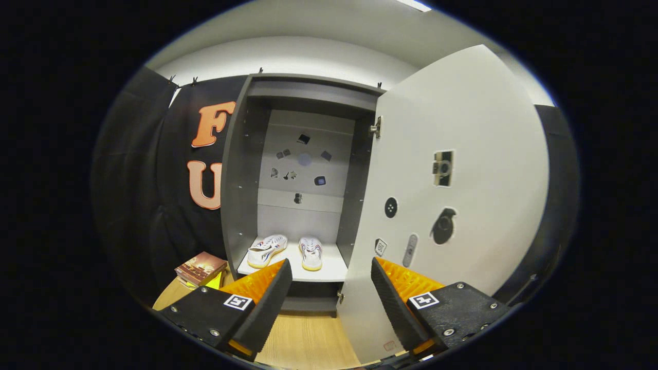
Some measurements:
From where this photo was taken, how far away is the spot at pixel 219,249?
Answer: Approx. 70.7 centimeters
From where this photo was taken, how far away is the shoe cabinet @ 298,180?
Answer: Approx. 67.0 centimeters
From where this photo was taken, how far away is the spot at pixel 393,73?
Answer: Approx. 81.9 centimeters
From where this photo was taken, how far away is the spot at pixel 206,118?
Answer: Approx. 61.1 centimeters
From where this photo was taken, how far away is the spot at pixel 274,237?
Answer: Approx. 55.6 centimeters
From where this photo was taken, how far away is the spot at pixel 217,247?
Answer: Approx. 70.3 centimeters
